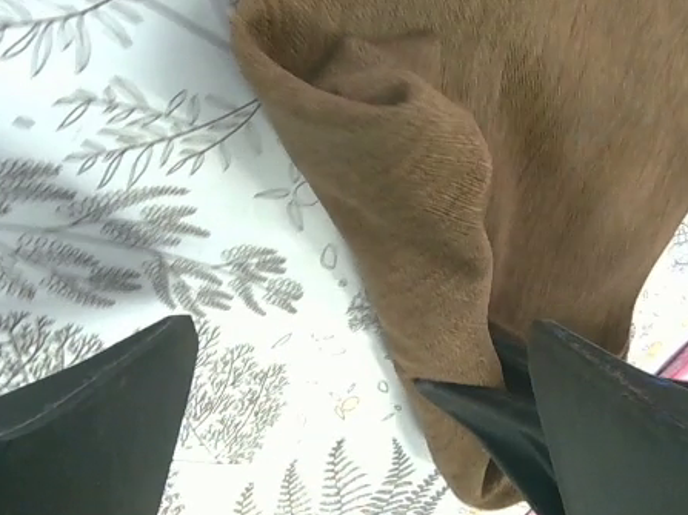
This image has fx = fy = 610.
Relative to my fingers, the cloth seen at column 505, row 79 is on my right.
The approach depth from the fingertips to the cloth seen at column 505, row 79 is about 7.1 cm.
